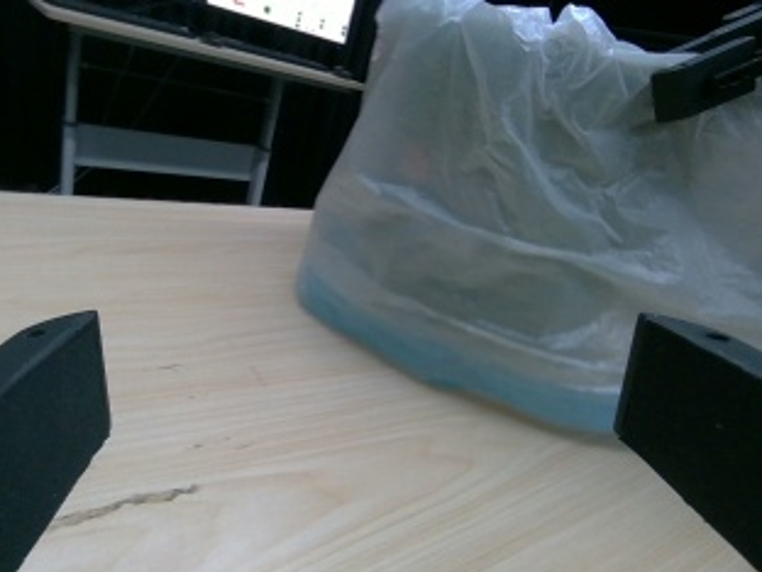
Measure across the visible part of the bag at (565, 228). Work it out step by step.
True span ≈ 20.2 cm
Edges: (508, 403), (626, 46)
Apparent span = sqrt((626 - 508)^2 + (403 - 46)^2) = 376 px
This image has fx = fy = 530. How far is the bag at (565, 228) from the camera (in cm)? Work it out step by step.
Distance = focal length * true span / apparent span = 530 * 20.2 / 376 = 28.5 cm
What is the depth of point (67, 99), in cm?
166.4
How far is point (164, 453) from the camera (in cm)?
23.1
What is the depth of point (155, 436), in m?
0.239
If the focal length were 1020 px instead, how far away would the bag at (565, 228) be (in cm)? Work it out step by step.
Distance = focal length * true span / apparent span = 1020 * 20.2 / 376 = 54.8 cm
